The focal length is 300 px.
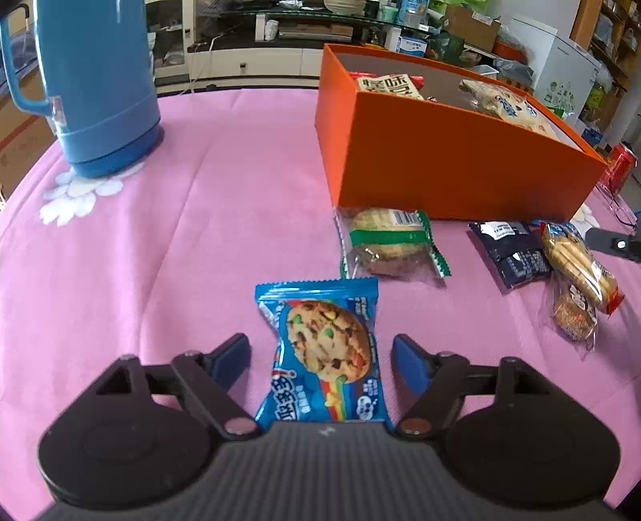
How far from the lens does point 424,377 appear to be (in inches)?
4.16

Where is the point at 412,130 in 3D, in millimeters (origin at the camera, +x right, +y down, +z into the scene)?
(52, -85, 169)

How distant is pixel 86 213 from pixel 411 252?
28.3 cm

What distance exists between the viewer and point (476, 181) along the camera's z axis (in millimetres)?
208

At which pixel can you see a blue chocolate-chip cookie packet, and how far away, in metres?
(321,353), 0.132 metres

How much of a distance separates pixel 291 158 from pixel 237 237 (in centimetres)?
11.1

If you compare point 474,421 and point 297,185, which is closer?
point 474,421

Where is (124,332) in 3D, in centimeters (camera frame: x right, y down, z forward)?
(-12.8, 4.1, 15.0)

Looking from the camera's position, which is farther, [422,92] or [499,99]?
[422,92]

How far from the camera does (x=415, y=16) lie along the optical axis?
106.6 cm

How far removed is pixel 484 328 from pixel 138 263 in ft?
0.812

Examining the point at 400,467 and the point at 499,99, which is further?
the point at 499,99

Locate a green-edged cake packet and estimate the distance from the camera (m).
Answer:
[385,245], 0.191 m

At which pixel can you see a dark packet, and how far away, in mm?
(509, 253), 212 mm

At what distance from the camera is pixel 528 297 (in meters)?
0.206

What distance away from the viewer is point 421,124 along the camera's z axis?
165 mm

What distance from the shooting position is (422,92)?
11.76 inches

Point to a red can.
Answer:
(621, 164)

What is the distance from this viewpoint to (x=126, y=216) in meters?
0.207

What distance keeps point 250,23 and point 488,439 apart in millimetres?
1782

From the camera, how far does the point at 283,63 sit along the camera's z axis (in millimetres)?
1184

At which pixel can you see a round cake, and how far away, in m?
[573,321], 0.175 m

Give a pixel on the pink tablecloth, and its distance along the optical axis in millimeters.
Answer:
[200,241], 201 millimeters
